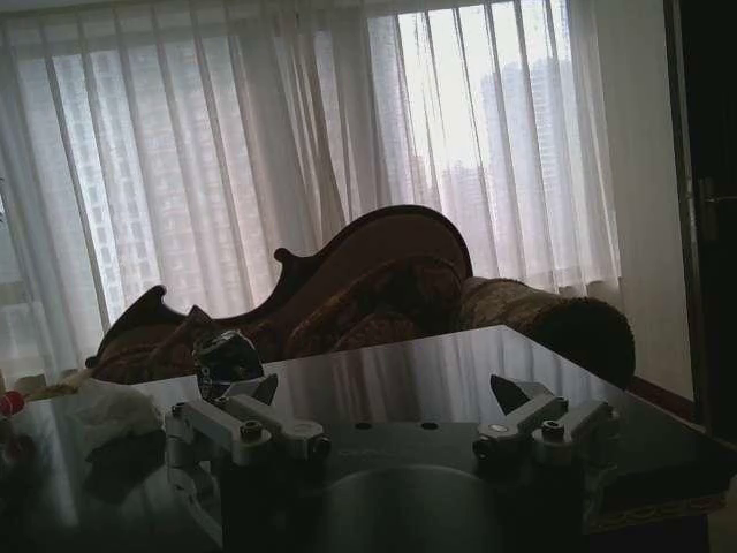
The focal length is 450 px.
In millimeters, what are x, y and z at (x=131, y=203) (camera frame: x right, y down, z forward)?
(-1252, -413, 2428)

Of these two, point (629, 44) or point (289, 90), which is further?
point (289, 90)

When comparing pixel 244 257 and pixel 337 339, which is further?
pixel 244 257

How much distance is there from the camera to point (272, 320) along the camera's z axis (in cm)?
183.1

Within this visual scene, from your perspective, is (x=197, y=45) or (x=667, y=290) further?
(x=197, y=45)

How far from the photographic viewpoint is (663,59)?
1675mm

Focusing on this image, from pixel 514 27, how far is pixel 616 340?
2090mm

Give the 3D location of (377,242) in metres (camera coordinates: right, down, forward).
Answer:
(0.060, -0.154, 1.884)

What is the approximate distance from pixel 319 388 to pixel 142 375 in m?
1.283

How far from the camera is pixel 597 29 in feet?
6.650

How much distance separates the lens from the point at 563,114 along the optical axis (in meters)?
2.573

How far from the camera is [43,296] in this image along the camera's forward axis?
244.2 cm

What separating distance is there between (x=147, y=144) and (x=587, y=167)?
8.177 feet

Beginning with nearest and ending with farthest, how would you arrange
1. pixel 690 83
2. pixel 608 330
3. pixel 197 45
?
pixel 608 330 < pixel 690 83 < pixel 197 45

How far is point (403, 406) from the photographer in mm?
454

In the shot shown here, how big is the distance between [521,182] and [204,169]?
1.775 m

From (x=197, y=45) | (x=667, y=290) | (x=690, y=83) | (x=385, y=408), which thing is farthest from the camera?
(x=197, y=45)

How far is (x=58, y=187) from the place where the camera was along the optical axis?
239.2 cm

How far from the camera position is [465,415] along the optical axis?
0.414m

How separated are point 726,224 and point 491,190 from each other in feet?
3.821

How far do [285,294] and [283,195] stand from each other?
2.529 feet

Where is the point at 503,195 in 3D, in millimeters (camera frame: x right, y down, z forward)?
(808, -483, 2571)

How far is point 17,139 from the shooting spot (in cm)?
235.9
